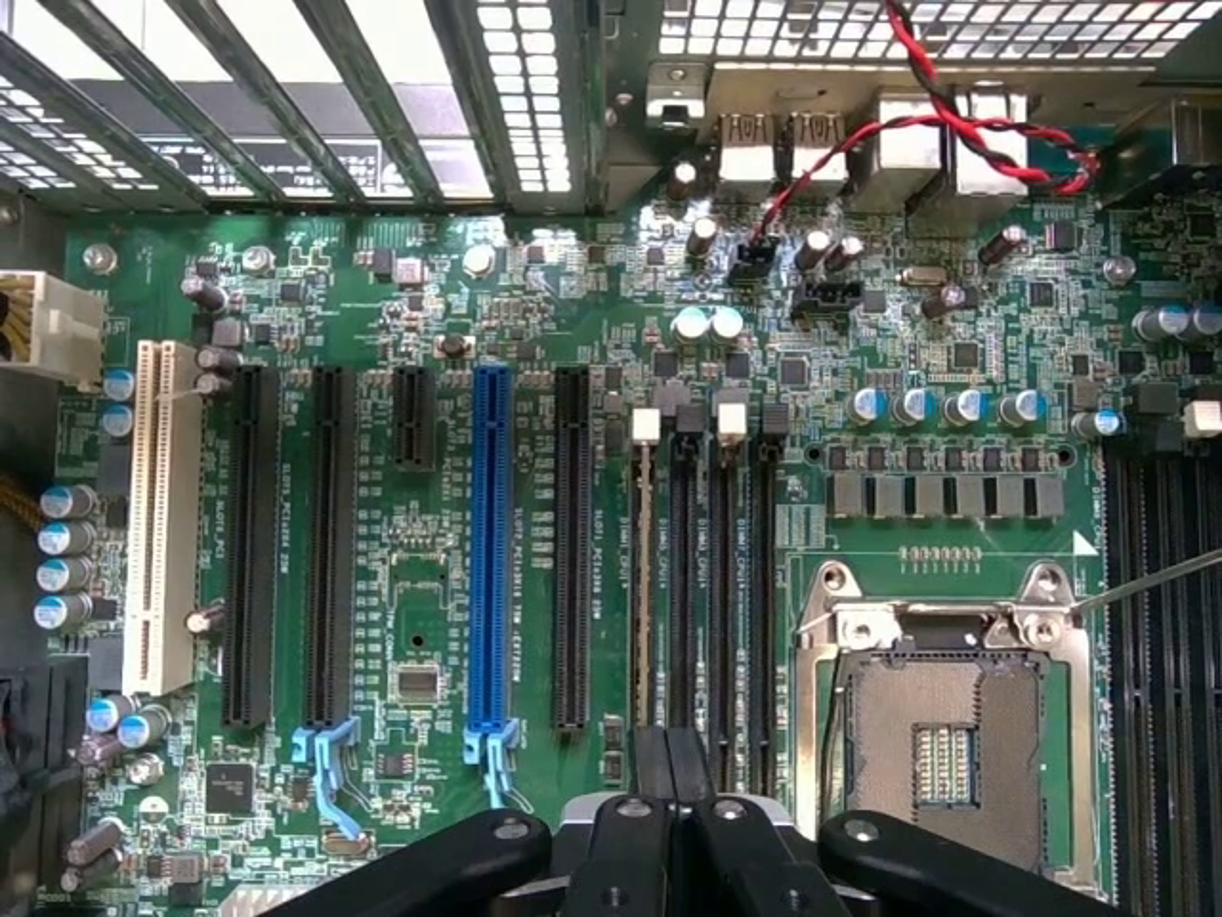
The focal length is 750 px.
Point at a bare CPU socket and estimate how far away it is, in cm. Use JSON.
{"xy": [946, 726], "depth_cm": 19.2}
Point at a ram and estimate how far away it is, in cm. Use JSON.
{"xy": [642, 575], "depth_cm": 18.7}
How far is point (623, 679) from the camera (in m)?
0.19
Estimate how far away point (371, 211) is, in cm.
19.9
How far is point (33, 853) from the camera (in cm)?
17.6
